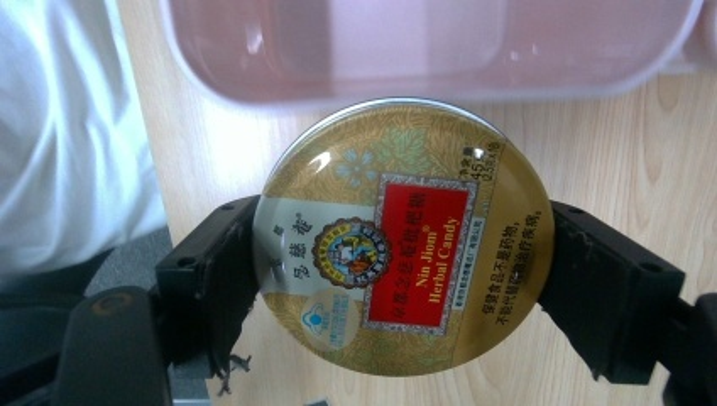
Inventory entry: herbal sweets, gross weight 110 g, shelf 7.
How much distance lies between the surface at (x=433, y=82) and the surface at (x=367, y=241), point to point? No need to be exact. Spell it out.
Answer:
eighteen centimetres
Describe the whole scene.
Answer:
A round gold tin with a red label reading "Nin Jiom Herbal Candy" sits between two black gripper fingers above a light wood-grain surface. A pink plastic container is at the top of the view, and white fabric is visible on the left.
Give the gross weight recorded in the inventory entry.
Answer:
The recorded gross weight is 110 g.
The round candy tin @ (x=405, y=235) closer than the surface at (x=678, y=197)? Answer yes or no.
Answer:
yes
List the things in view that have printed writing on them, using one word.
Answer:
Tin
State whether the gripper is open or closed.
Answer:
The gripper is closed around an object, which keeps its fingers apart.
